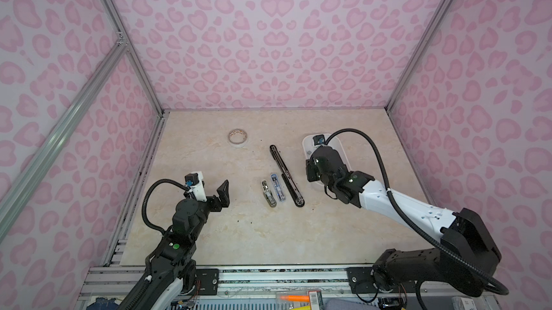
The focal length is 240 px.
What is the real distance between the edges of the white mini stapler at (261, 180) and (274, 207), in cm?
11.3
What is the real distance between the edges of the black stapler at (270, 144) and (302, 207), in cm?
28.8
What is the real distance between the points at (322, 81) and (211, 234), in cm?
81.8
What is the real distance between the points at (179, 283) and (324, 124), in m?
0.878
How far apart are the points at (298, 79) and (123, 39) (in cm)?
74.8
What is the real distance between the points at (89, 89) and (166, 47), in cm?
36.1
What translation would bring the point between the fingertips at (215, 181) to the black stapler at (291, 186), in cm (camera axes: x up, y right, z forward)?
-4.4, 27.5, 11.3
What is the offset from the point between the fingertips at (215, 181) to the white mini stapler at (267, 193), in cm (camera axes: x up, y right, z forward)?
-6.6, 17.9, 9.6
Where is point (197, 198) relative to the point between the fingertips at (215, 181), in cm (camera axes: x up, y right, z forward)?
-3.3, -3.9, -8.9
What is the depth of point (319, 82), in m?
1.149
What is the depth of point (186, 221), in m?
0.603
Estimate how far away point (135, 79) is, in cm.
105.4
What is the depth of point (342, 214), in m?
0.891
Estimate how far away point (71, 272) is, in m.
0.714
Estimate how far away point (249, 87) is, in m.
1.166
